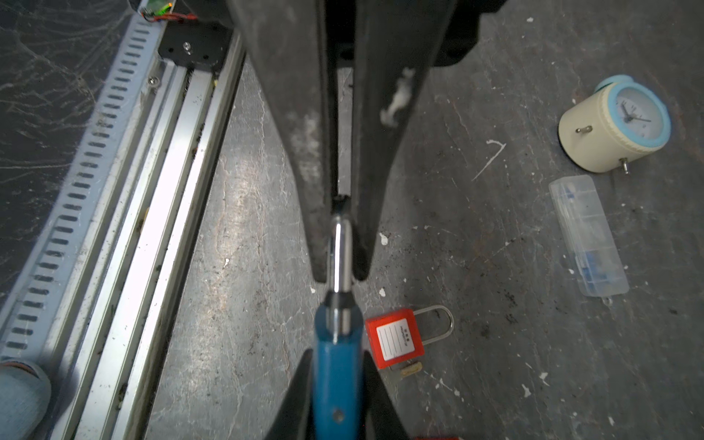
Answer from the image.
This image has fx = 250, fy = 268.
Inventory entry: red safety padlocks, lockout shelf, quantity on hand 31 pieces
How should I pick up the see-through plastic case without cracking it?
Grip it gently by its sides
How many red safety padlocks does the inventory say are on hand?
31 pieces
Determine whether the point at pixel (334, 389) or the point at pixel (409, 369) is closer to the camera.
The point at pixel (334, 389)
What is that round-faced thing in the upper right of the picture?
It is a cream-coloured clock with a light blue rim.
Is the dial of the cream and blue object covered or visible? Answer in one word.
Visible
